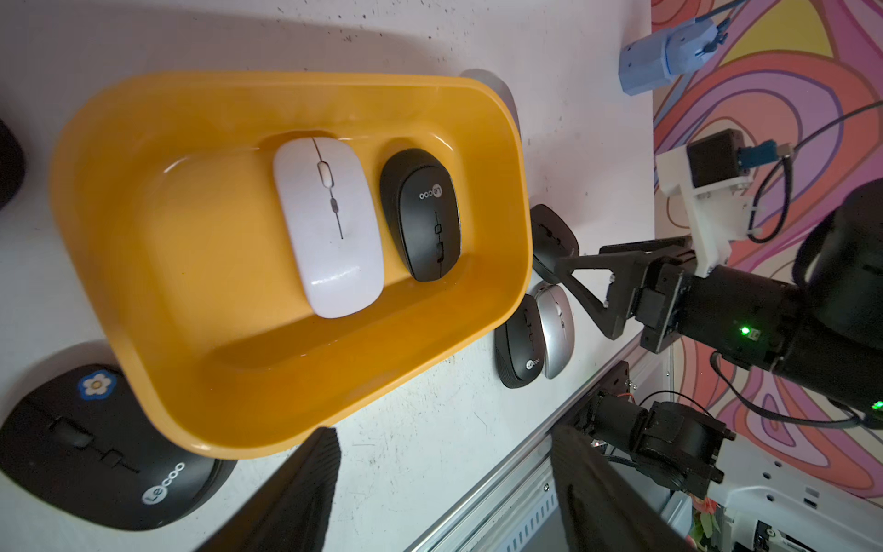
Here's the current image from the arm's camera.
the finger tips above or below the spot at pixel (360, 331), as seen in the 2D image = below
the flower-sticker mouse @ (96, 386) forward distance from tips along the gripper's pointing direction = 4.6 cm
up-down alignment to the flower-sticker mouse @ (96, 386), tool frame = 2.4 cm down
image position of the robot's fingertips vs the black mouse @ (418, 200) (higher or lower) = lower
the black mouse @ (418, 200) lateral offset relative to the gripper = 1.7 cm to the left
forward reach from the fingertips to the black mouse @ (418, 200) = 16.0 cm
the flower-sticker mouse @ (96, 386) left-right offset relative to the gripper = 16.6 cm to the left
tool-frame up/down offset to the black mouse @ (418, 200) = 3.0 cm up
